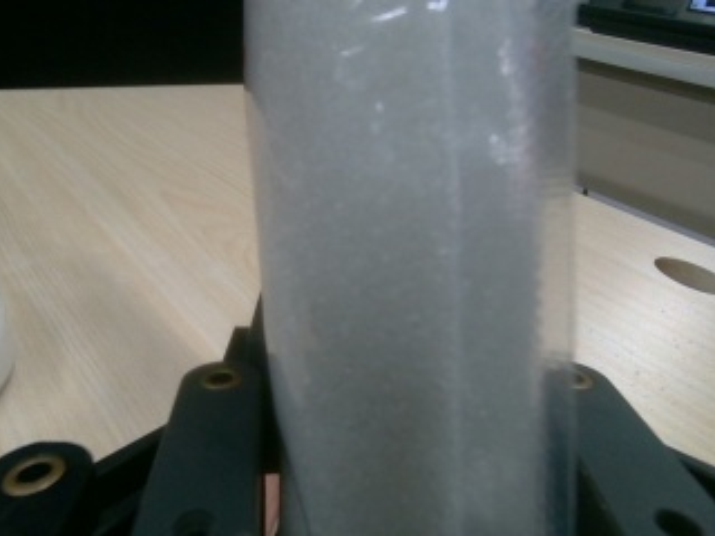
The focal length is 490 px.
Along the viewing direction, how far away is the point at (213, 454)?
6.2 centimetres.
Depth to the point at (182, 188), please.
34.4 centimetres.
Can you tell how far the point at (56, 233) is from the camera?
26.5 centimetres.
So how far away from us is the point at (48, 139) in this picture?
37.6 centimetres.
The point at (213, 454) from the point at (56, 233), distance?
25.8 centimetres.
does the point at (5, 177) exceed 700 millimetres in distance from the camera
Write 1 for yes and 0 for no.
0
